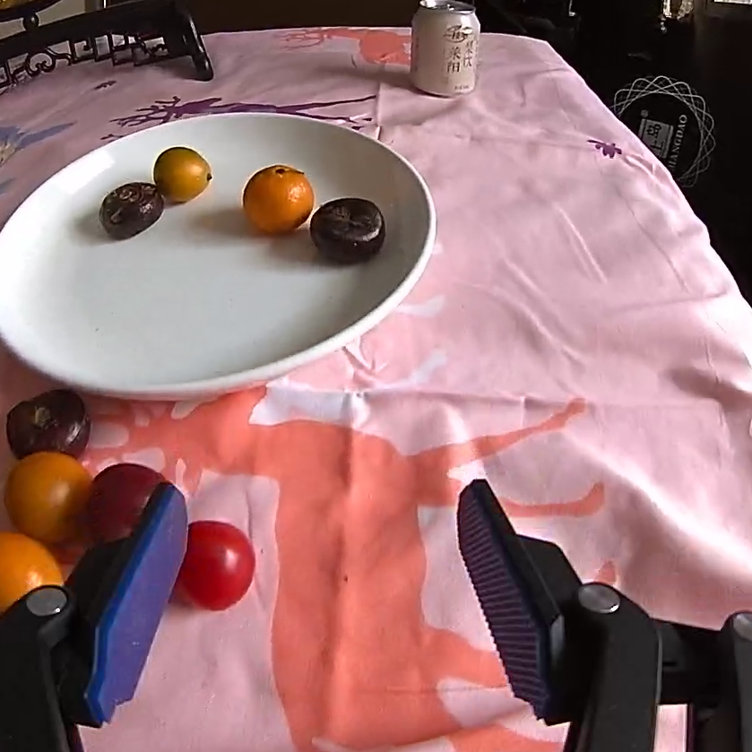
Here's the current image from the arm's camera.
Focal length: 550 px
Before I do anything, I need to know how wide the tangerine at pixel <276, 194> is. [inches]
around 1.6 in

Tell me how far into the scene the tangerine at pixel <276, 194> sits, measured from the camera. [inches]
around 11.7 in

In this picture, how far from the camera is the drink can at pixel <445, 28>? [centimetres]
around 43.1 cm

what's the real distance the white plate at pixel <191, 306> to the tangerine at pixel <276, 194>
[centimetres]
around 7.9 cm

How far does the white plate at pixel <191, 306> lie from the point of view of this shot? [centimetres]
around 28.1 cm

